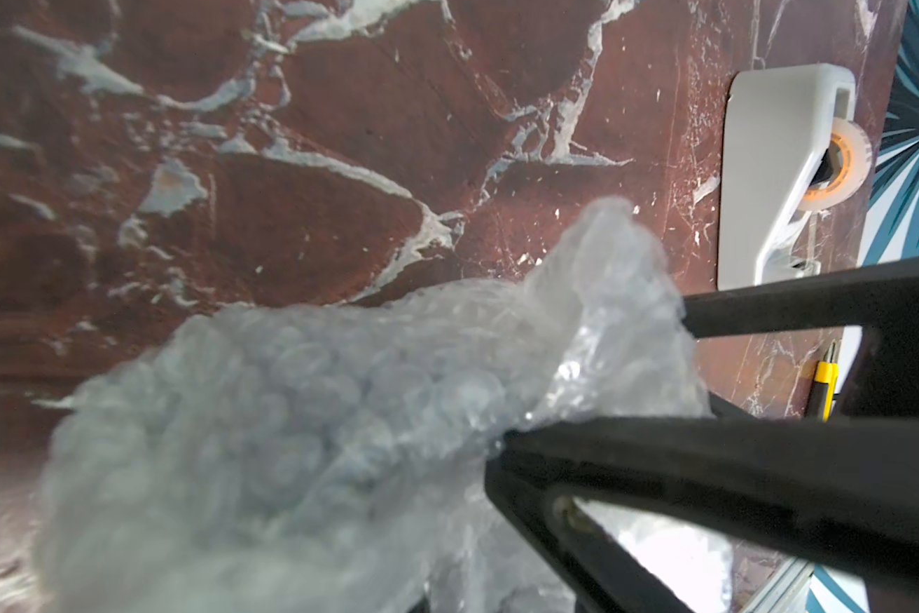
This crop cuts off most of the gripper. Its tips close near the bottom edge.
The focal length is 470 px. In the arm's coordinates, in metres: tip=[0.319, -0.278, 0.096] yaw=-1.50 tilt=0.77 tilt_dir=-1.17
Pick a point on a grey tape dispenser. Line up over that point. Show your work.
Grey tape dispenser: at (775, 177)
Spot straight below the gripper: (334, 465)
Offset right in the picture ≈ 0.247 m
Offset up in the picture ≈ 0.091 m
Picture right, in the arm's axes = (cos(yaw), sin(yaw)) = (cos(-1.50), sin(-1.50)) = (0.071, -0.997)
Picture up, in the arm's axes = (-sin(yaw), cos(yaw)) = (0.997, 0.071)
Move = offset right · picture right + offset up · picture up = 0.247 · (0.071, -0.997) + 0.091 · (0.997, 0.071) = (0.108, -0.240) m
Target = tip + move = (0.319, -0.278) + (0.108, -0.240) = (0.427, -0.518) m
Distance to move = √(0.108² + (-0.240)²) = 0.263 m
Lined up already (within 0.02 m)? 0.263 ≥ 0.02, so no
